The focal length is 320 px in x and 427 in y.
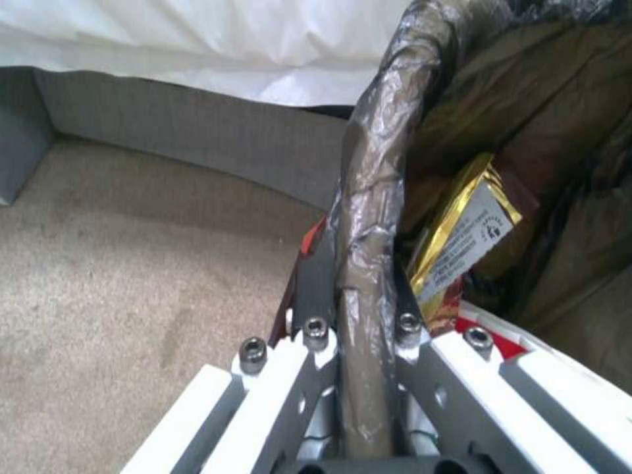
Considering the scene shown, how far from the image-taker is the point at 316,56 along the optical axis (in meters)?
0.313

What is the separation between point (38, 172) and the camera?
53.2 centimetres

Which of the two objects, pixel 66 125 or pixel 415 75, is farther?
pixel 66 125

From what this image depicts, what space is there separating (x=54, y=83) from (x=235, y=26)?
1.295 feet

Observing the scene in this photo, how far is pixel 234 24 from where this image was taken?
30.5cm

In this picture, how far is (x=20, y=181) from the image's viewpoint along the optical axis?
502 millimetres

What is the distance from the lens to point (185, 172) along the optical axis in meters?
0.599

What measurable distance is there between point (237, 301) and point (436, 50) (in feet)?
1.372

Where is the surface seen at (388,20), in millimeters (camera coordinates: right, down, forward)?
(67, -148, 287)

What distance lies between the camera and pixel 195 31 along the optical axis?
0.320m

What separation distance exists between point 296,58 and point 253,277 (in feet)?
0.921

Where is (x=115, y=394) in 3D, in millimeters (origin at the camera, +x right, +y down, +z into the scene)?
(-243, 142, 390)

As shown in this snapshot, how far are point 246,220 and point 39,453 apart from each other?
1.149 feet

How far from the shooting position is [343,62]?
12.47 inches

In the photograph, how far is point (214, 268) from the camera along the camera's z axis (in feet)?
1.673

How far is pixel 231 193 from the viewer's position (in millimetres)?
596

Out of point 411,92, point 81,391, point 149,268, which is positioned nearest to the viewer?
point 411,92

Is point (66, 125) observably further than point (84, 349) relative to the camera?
Yes

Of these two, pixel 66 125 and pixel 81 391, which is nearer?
pixel 81 391

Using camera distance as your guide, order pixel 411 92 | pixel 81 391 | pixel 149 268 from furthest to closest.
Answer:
1. pixel 149 268
2. pixel 81 391
3. pixel 411 92

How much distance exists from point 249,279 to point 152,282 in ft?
0.465

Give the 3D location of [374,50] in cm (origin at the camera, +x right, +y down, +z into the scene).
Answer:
(5.8, -13.6, 30.7)

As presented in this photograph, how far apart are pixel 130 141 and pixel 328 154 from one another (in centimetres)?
36.6
